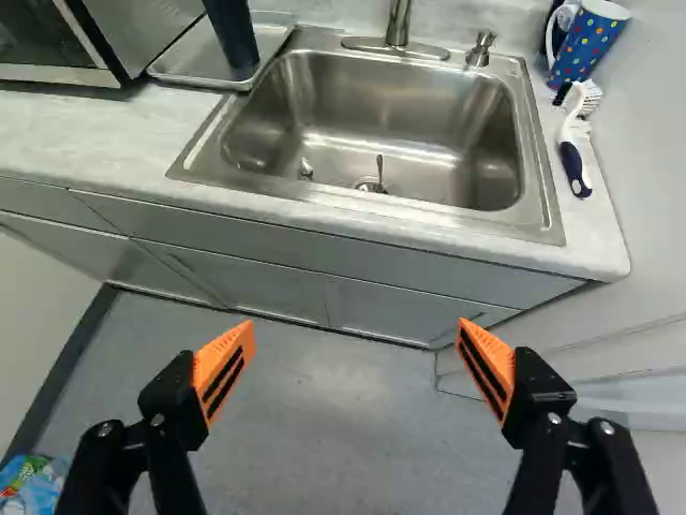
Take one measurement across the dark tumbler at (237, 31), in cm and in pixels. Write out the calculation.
True span: about 7.2 cm
Edge pixels: (217, 37), (253, 28)
Span in pixels = sqrt((253 - 217)^2 + (37 - 28)^2) = 37 px
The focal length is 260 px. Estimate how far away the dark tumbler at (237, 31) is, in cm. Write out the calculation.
Distance = focal length * true span / span in pixels = 260 * 7.2 / 37 = 50.6 cm
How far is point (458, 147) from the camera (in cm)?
69.9
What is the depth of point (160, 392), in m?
0.107
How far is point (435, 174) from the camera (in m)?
0.713
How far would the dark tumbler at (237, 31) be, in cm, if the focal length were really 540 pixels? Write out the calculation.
Distance = focal length * true span / span in pixels = 540 * 7.2 / 37 = 105.1 cm
